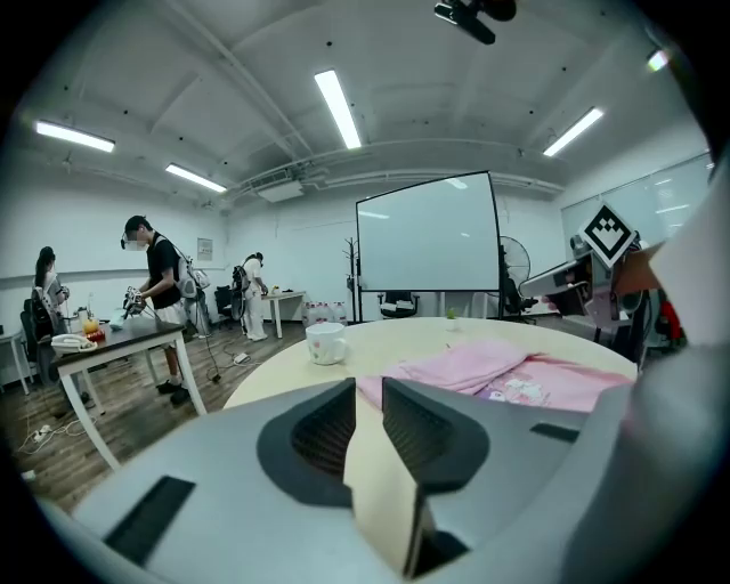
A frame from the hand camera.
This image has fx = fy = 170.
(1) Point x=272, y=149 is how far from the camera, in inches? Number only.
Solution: 95.4
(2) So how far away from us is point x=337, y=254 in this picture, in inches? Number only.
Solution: 135.1
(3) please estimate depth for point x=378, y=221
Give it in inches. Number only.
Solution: 58.8
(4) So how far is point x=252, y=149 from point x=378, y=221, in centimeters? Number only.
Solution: 306.7
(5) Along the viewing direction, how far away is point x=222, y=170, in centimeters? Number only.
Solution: 243.3
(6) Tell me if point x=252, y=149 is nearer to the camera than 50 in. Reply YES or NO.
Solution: NO
